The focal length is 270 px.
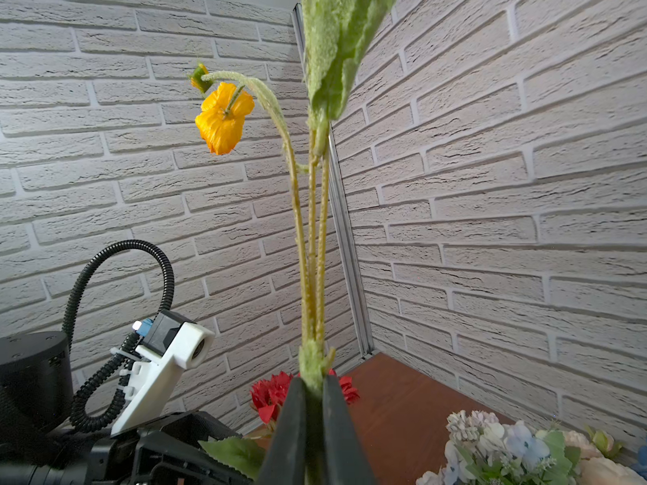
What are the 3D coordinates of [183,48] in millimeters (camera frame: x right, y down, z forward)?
(-328, -425, 621)

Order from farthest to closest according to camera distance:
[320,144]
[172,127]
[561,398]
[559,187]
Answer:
[172,127] > [561,398] > [559,187] > [320,144]

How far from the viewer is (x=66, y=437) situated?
0.191m

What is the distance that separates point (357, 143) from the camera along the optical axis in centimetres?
73.4

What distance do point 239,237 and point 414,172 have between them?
17.53 inches

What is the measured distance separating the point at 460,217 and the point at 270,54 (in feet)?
2.072

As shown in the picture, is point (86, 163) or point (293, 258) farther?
point (293, 258)

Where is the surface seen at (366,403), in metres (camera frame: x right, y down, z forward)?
(0.093, 0.329, 0.606)

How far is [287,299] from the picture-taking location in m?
0.757

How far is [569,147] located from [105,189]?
2.644 feet

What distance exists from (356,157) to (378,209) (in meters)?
0.148

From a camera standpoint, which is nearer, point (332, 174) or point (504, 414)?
point (504, 414)

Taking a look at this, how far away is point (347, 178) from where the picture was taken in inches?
31.56

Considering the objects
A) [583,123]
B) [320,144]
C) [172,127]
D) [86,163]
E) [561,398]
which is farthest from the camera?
[172,127]

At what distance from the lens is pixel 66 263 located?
0.515 metres

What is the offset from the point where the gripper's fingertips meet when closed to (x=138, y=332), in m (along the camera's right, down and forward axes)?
(-0.153, 0.022, 0.129)

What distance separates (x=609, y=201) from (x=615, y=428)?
0.312 m

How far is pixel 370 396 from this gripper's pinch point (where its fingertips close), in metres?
0.605

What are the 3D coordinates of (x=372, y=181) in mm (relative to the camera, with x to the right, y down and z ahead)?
(127, -151, 722)

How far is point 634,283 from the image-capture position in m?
0.368

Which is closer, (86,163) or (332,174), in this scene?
(86,163)

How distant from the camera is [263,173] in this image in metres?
0.725

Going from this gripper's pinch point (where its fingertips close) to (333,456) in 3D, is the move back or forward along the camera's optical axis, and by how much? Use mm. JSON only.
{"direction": "back", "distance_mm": 32}

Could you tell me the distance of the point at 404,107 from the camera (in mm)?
584

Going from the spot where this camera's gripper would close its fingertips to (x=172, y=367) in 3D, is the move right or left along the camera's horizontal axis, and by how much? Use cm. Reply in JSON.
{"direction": "left", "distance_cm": 12.3}

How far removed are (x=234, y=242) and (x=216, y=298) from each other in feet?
0.440

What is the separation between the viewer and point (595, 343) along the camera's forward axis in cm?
41.5
